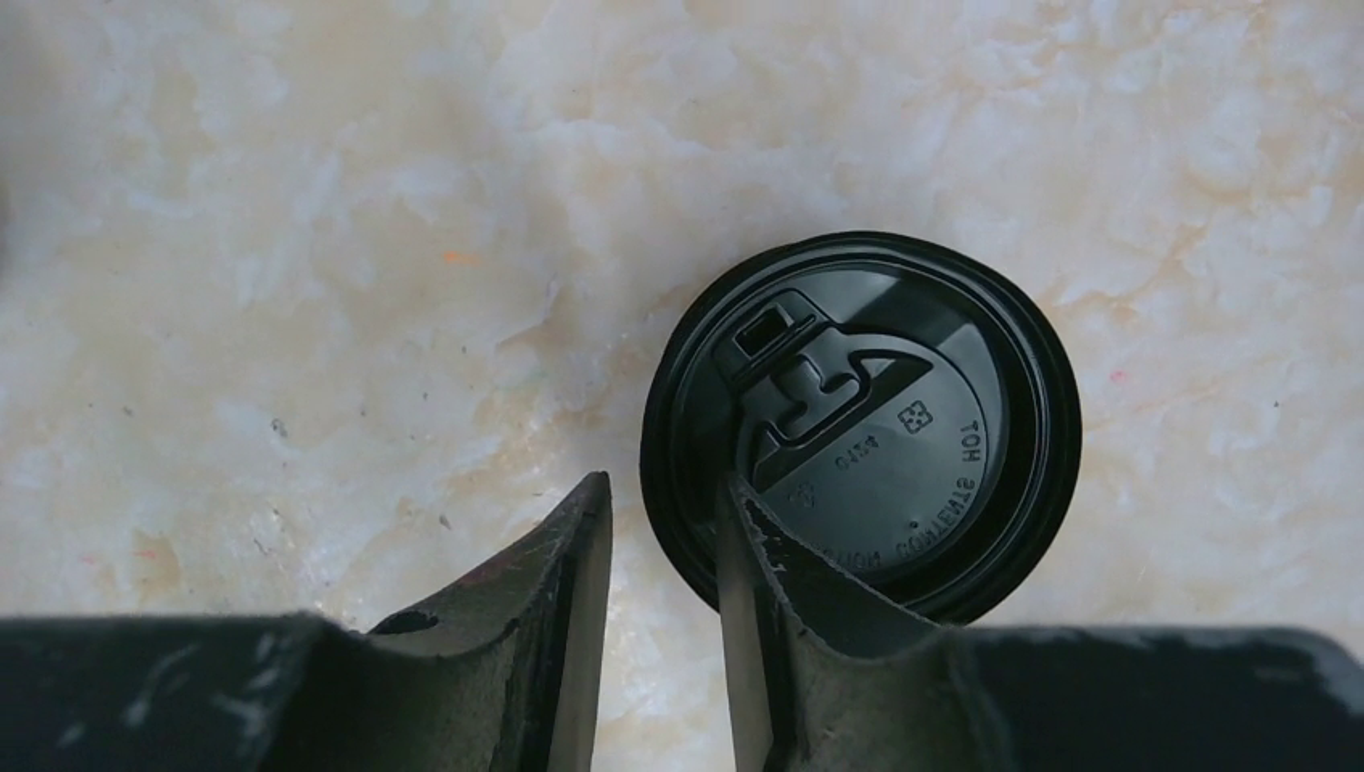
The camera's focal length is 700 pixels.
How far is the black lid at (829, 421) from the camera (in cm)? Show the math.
Real size: about 9.5 cm
Edges: (648, 408), (1079, 439)
Size in pixels = sqrt((1079 - 648)^2 + (439 - 408)^2) = 432 px
Distance from the camera = focal length * real size / size in pixels = 700 * 9.5 / 432 = 15.4 cm
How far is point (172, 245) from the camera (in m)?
0.202
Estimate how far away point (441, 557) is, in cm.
21.4
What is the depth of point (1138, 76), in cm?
20.9
